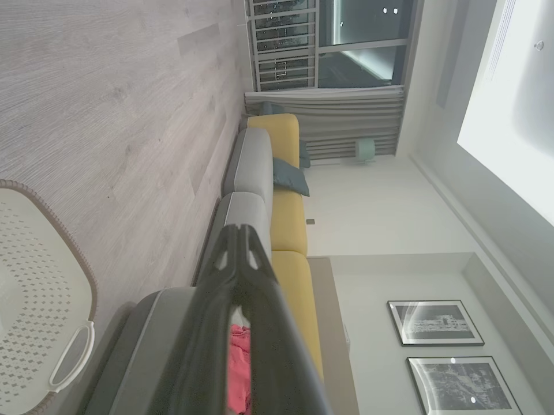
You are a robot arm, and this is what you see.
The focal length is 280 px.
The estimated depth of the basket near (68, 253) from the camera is 44 centimetres.
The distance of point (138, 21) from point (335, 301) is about 229 centimetres.
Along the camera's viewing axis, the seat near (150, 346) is 66 centimetres out.
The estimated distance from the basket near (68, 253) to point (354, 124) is 425 centimetres.
